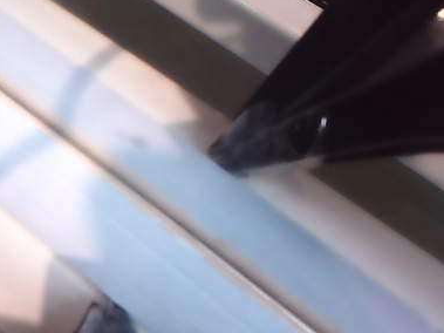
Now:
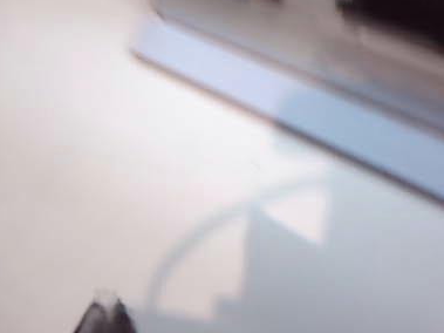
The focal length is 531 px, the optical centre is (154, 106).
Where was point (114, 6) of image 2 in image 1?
out of view
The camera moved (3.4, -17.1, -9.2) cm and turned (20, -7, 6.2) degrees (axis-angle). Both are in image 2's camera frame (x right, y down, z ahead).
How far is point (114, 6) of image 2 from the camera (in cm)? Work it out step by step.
In image 1: out of view, so can't triangulate
Depth by eye ≈ 23.0 cm
